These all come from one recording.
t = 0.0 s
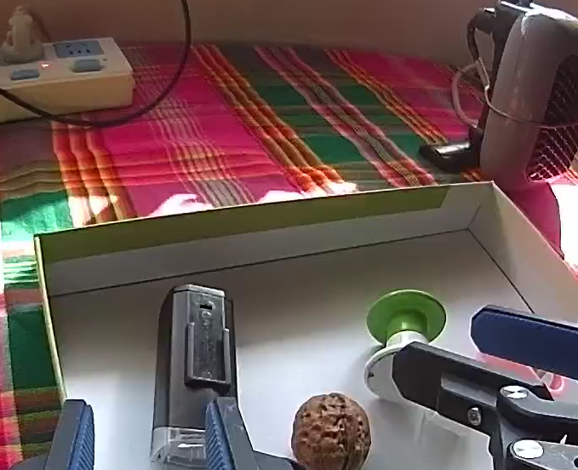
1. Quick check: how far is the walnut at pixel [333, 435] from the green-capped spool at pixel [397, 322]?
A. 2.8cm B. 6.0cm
B
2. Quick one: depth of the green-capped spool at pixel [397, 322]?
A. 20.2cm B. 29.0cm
A
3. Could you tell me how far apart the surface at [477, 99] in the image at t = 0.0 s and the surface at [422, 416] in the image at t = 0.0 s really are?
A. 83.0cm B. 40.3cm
B
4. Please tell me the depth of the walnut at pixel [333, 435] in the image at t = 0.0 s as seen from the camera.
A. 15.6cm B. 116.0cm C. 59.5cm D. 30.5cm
A
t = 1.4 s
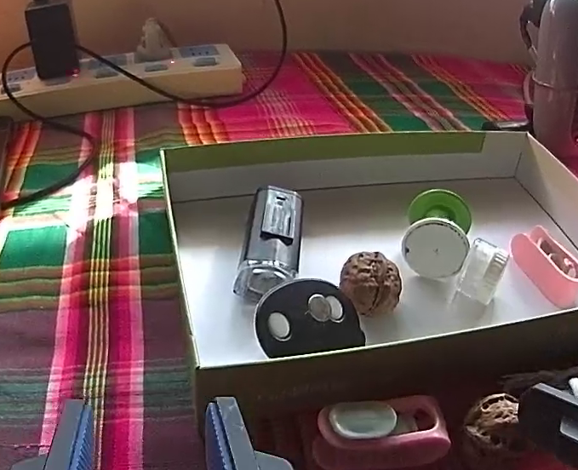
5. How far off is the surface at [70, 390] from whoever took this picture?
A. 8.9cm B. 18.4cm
B
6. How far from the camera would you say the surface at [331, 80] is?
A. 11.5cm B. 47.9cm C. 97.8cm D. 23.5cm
B
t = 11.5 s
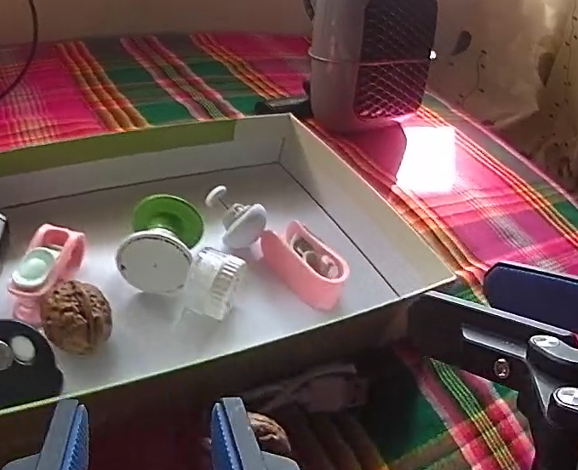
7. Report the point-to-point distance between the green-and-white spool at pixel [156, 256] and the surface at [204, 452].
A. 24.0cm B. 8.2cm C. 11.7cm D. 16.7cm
B
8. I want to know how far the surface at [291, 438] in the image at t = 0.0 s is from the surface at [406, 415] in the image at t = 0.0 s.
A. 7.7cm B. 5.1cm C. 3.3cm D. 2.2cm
B
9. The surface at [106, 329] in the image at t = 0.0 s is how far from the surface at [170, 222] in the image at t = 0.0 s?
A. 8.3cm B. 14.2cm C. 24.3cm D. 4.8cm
D
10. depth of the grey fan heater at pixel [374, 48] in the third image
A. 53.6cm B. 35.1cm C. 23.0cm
B
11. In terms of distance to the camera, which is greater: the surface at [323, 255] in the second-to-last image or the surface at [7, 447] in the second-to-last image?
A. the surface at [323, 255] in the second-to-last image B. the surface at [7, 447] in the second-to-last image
A
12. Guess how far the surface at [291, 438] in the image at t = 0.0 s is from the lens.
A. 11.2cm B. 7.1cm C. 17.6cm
C
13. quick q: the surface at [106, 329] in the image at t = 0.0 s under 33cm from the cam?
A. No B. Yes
B
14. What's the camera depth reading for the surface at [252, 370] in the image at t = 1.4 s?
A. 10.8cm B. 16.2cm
B
